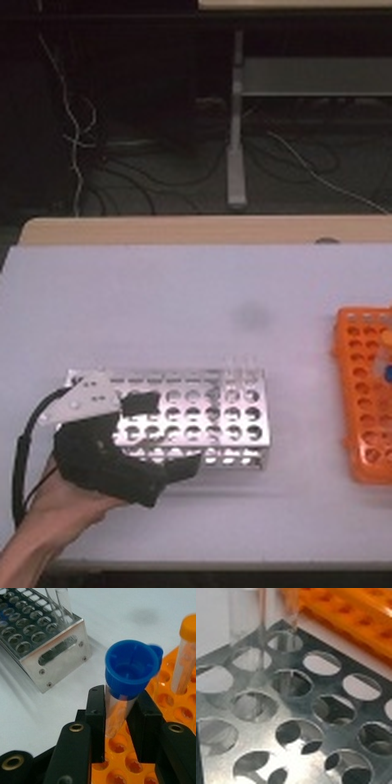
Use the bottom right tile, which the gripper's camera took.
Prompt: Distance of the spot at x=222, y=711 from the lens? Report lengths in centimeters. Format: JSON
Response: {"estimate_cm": 17.2}

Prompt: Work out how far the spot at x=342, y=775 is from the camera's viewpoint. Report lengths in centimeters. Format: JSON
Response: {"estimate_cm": 15.7}

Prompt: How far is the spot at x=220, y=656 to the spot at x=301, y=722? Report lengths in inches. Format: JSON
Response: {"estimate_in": 2.0}

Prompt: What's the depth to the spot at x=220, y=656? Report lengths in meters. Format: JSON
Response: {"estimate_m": 0.199}

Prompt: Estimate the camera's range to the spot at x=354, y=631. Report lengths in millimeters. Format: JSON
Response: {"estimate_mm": 343}

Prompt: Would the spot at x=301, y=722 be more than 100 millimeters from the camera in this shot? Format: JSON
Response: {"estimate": true}

